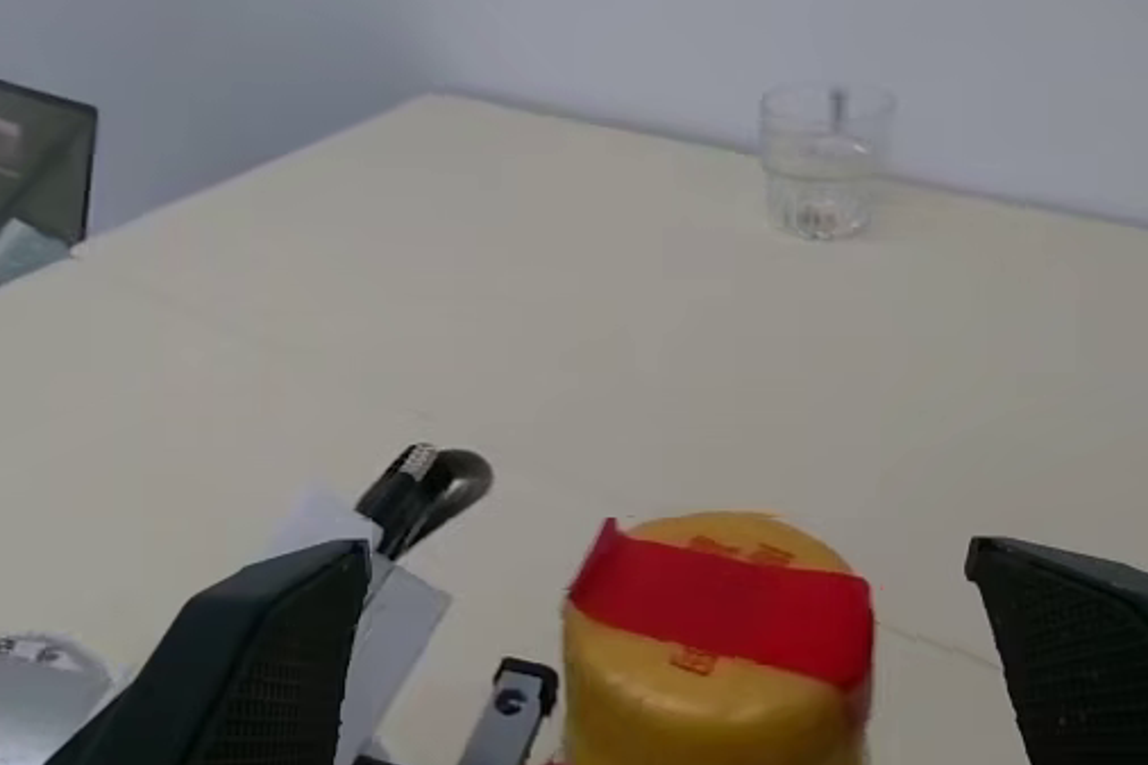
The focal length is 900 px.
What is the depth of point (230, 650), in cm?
7.0
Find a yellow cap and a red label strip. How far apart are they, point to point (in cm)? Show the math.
Yellow cap: pixel (718, 763), depth ≈ 7.6 cm
Red label strip: pixel (788, 618), depth ≈ 8.4 cm
Gap in the image plane ≈ 1.4 cm
Depth gap = 8.4 - 7.6 = 0.8 cm
Distance = √(gap in the image plane² + depth gap²) = √(1.4² + 0.8²) = 1.6 cm
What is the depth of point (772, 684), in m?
0.079
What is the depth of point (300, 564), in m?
0.088
